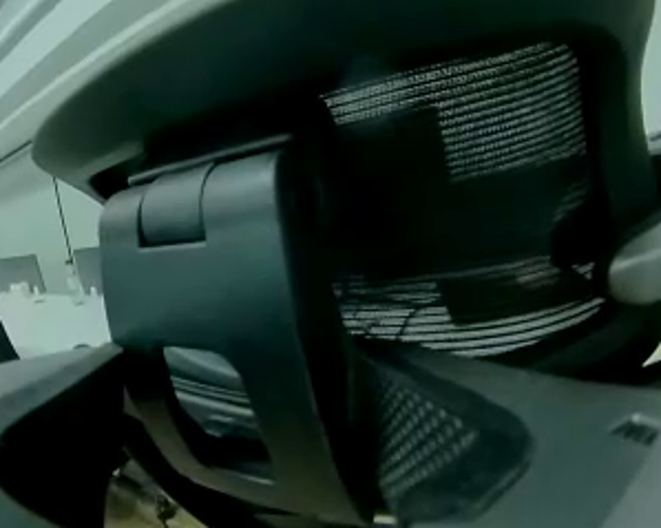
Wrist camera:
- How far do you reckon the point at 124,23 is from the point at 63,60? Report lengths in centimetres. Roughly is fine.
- 43 cm.
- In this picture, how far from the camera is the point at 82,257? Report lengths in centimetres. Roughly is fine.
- 128 cm.
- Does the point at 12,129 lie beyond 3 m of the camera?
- No.
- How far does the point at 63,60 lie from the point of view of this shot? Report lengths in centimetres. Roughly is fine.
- 102 cm.
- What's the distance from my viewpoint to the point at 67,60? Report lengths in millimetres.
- 1036 mm.
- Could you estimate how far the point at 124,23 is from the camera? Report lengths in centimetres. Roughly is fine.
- 94 cm.
